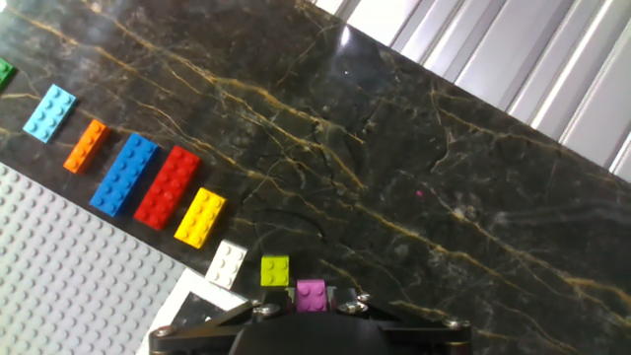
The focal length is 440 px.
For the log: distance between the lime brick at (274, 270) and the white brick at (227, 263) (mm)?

Roughly 28 millimetres.

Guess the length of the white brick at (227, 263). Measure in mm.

About 25 millimetres.

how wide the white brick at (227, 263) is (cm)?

About 1.7 centimetres.

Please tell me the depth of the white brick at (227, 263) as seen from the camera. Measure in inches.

The camera is 10.3 inches from the white brick at (227, 263).

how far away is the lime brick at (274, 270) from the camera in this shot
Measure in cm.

About 26.3 centimetres from the camera.

